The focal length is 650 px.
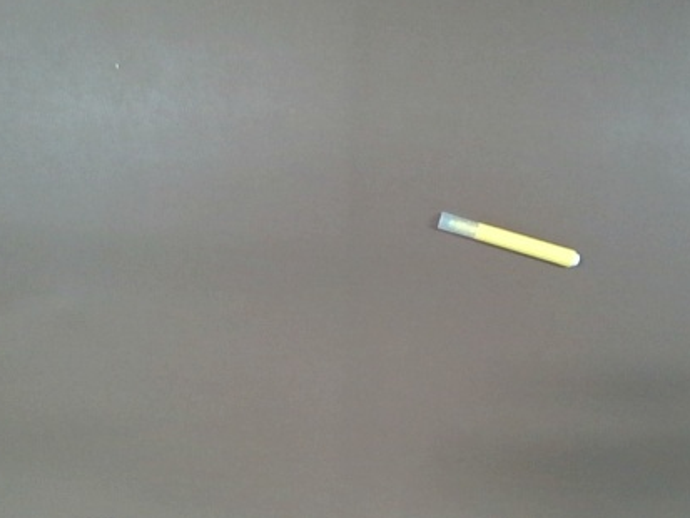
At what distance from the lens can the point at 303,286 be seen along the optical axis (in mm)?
611

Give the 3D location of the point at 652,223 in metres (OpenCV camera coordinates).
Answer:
(0.281, -0.033, 0.586)

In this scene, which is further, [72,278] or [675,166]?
[72,278]

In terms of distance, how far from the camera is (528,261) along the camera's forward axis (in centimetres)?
59.6

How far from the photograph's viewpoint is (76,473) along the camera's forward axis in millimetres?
642

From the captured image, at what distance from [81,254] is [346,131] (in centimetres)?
27.8

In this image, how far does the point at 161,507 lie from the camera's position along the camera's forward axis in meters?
0.64

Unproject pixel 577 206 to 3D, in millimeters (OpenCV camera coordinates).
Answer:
(212, -48, 589)

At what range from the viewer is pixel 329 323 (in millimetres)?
613

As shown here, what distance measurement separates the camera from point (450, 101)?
1.931 ft

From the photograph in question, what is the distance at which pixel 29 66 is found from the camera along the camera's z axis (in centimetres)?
61.0

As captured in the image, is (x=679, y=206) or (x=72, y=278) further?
(x=72, y=278)

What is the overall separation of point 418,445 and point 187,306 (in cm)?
26.0

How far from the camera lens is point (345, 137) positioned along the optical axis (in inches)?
23.51

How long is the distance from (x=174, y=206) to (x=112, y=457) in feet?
0.85

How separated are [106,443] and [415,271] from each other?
0.35 metres

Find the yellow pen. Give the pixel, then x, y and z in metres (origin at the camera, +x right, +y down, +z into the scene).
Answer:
(510, 243), at (0.152, -0.014, 0.592)
